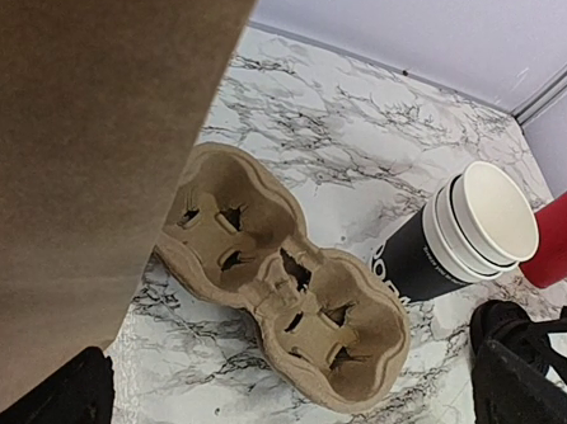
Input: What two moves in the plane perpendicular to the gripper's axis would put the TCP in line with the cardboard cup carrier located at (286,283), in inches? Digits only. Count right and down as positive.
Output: (-0.1, 4.1)
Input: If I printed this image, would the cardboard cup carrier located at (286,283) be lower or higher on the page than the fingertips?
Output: higher
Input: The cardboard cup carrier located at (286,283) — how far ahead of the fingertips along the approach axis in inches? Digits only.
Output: 5.8
